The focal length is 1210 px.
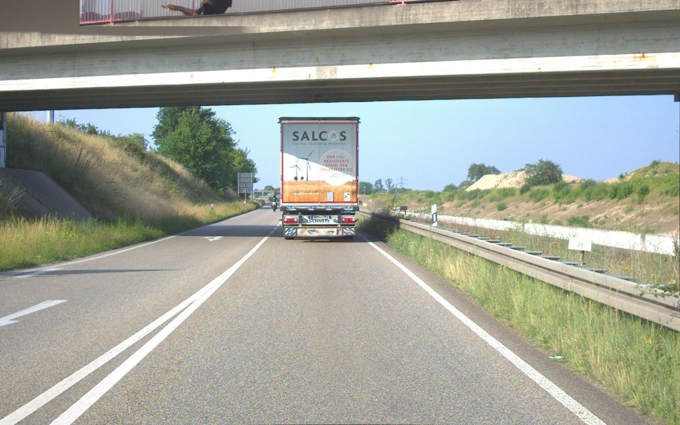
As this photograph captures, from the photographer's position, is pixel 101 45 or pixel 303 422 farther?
pixel 101 45

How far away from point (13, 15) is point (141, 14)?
208 inches

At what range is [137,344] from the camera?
1238cm

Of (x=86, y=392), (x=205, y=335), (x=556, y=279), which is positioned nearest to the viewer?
(x=86, y=392)

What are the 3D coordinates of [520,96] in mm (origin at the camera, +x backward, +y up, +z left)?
(-42547, 3906, -6414)

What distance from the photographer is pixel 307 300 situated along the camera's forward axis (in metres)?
18.1

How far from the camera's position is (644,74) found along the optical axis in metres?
33.2

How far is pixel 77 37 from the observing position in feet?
126

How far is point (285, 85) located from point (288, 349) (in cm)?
2706

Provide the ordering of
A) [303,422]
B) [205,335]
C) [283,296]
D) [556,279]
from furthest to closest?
[283,296] → [556,279] → [205,335] → [303,422]

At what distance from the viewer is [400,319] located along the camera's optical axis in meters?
15.4

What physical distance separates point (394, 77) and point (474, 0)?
11.7ft

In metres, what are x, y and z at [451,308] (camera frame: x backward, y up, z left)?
(-16.92, -1.39, -1.59)

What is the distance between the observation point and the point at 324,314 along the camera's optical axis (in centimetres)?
1588

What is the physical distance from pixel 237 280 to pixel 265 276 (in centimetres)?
145

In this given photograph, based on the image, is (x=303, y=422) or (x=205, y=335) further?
(x=205, y=335)

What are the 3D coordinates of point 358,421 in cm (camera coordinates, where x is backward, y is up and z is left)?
(-834, -146, -15)

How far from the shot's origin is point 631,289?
11.4 meters

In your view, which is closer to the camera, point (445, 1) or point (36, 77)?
point (445, 1)

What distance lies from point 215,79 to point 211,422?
2973cm

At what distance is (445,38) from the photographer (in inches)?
1320

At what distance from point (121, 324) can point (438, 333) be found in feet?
12.3

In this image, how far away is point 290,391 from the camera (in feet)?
31.6
